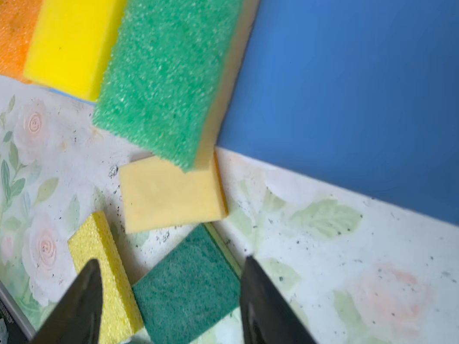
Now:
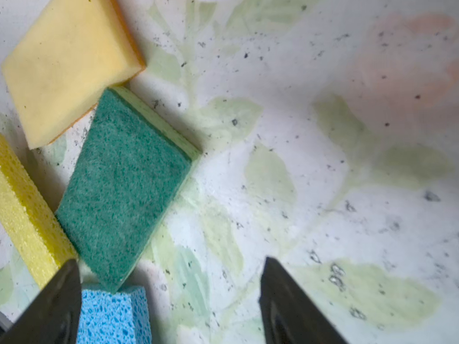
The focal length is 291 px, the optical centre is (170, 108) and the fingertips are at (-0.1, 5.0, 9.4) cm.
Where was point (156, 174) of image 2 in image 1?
[223, 294]
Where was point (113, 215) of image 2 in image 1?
[181, 307]
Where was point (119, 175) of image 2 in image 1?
[195, 283]
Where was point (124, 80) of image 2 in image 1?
[212, 221]
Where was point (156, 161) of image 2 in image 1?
[225, 286]
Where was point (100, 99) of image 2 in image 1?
[194, 227]
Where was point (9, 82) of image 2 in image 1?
[123, 181]
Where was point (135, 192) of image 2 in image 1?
[203, 299]
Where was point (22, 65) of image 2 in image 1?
[138, 177]
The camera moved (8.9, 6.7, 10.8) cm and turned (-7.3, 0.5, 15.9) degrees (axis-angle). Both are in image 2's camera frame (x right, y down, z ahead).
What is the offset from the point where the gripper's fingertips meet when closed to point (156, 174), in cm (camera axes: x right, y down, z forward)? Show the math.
In image 1: (223, 294)
Lens distortion: small
With the camera's turn undone = (223, 294) rotated by (7.3, -0.5, -15.9) degrees = (258, 226)
Shift in x = 258 − 156 = 102 px
Pixels from centre = 258 − 170 = 88 px
Depth = (focal length × move right − pixels from centre × move ahead) ÷ shift = (291 × 8.9 − 88 × 10.8) ÷ 102 = (2589.9 − 950.4) ÷ 102 = 1639.5 ÷ 102 = 16.1 cm
Right of the camera ≈ -0.8 cm
Down from the camera ≈ 3.4 cm
From the fingertips = (right, down, depth) − fingertips = (-0.8, 3.4, 16.1) − (-0.1, 5.0, 9.4) = (-0.7, -1.6, 6.7) cm
Between the fingers? no
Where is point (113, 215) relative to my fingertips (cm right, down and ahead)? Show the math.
In image 1: (181, 307)
Lens distortion: small
With the camera's turn undone = (181, 307) rotated by (7.3, -0.5, -15.9) degrees = (223, 248)
Shift in x = 223 − 113 = 110 px
Pixels from centre = 223 − 170 = 53 px
Depth = (focal length × move right − pixels from centre × move ahead) ÷ shift = (291 × 8.9 − 53 × 10.8) ÷ 110 = (2589.9 − 572.4) ÷ 110 = 2017.5 ÷ 110 = 18.3 cm
Right of the camera ≈ -3.6 cm
Down from the camera ≈ 6.3 cm
From the fingertips = (right, down, depth) − fingertips = (-3.6, 6.3, 18.3) − (-0.1, 5.0, 9.4) = (-3.5, 1.3, 8.9) cm
Between the fingers? no
